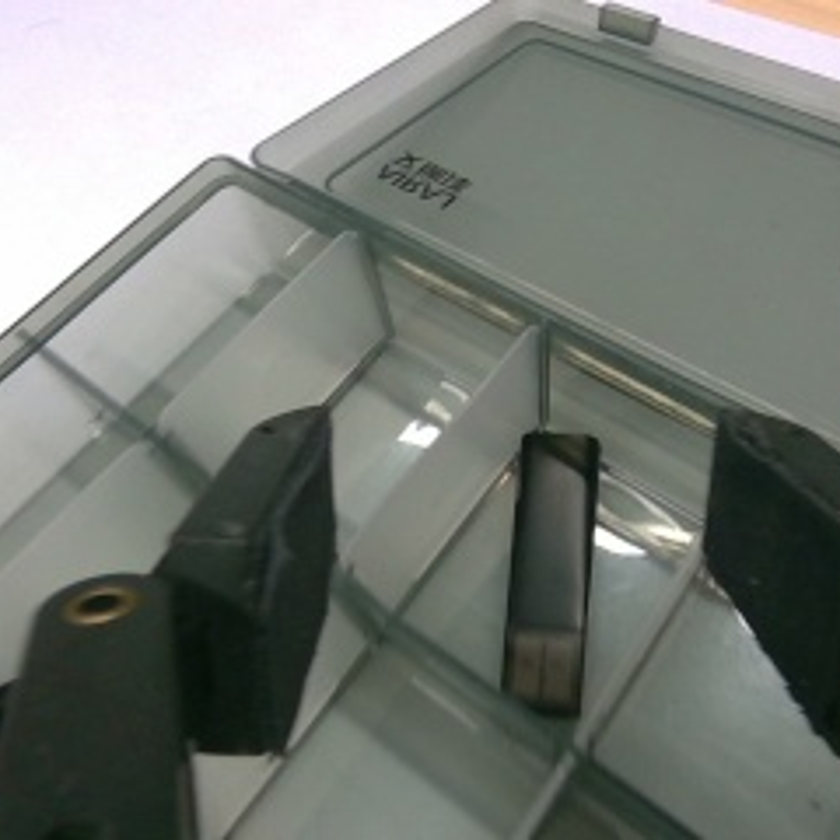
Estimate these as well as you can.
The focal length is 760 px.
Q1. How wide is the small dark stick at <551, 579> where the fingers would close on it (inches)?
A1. 0.6 in.

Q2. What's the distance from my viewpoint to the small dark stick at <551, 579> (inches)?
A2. 6.1 in.

